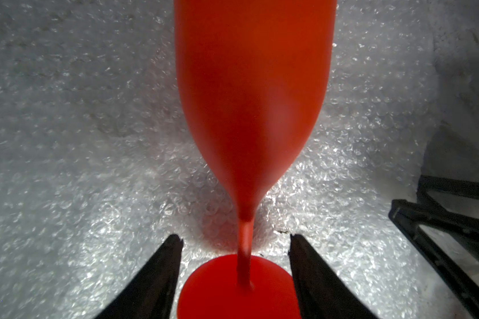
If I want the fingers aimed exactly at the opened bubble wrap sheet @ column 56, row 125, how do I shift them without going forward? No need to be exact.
Left: 13 centimetres / up: 3 centimetres

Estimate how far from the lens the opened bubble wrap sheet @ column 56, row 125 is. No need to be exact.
~14 centimetres

